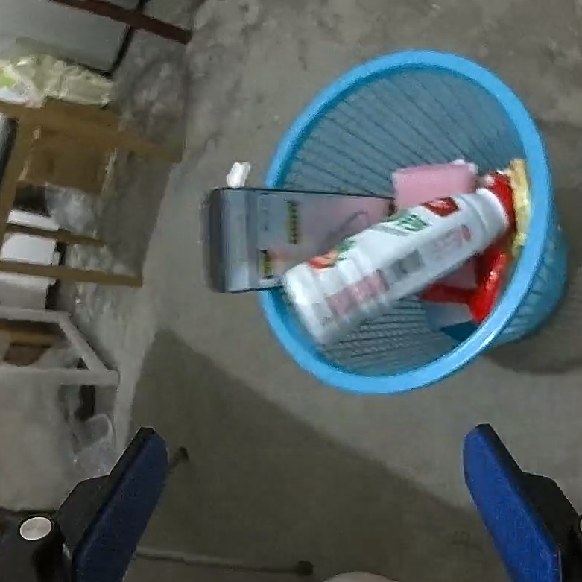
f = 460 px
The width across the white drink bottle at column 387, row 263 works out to 5.9 centimetres.
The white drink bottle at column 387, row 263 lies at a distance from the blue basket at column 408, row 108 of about 14.4 centimetres.
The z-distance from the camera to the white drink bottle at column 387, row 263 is 33.0 centimetres.
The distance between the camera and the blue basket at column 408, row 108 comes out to 35.7 centimetres.
